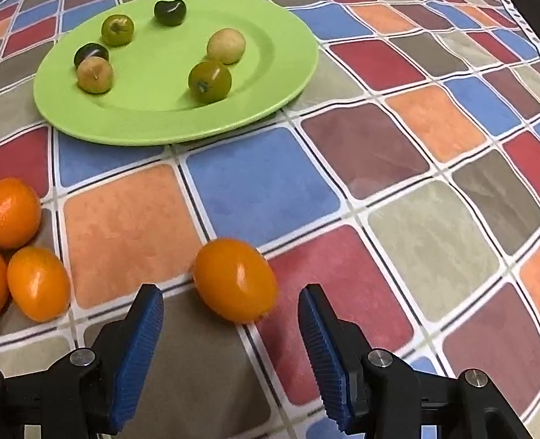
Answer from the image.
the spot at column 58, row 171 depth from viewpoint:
0.179 meters
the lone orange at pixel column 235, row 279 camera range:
0.129 meters
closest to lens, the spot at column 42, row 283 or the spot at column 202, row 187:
the spot at column 42, row 283
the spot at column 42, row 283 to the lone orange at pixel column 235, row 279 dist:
0.083 meters
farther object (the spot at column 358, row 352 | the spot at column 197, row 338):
the spot at column 197, row 338
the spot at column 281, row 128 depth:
0.209 meters
